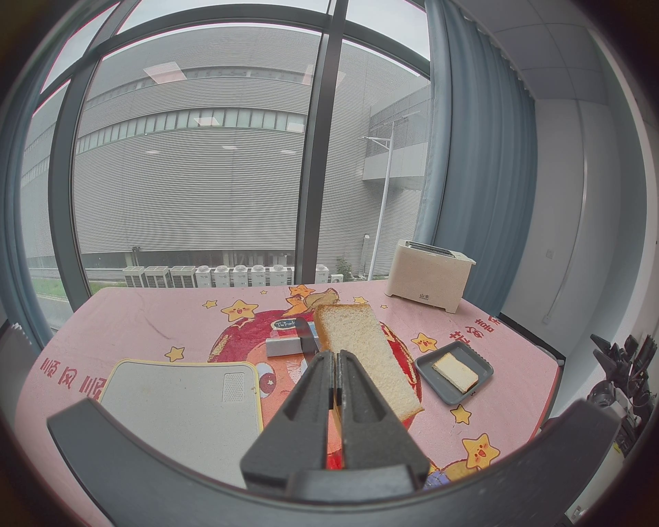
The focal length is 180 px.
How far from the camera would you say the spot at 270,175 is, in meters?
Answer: 0.685 m
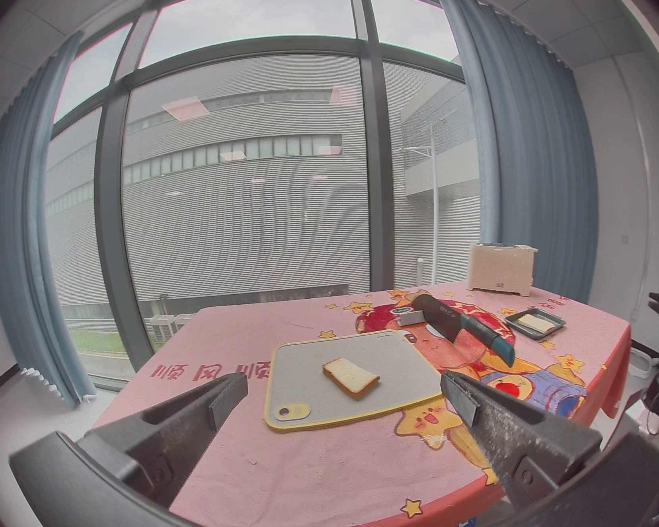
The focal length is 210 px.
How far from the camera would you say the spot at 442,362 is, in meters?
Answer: 0.309 m
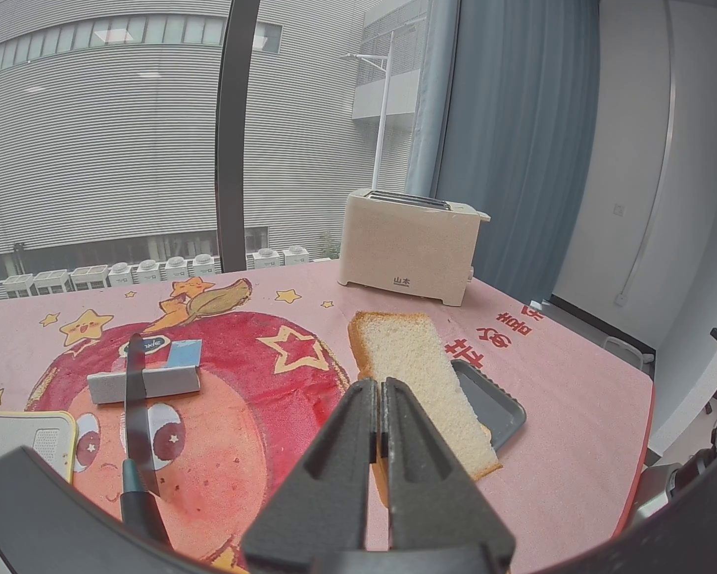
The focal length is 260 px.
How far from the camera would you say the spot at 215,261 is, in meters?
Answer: 0.719 m
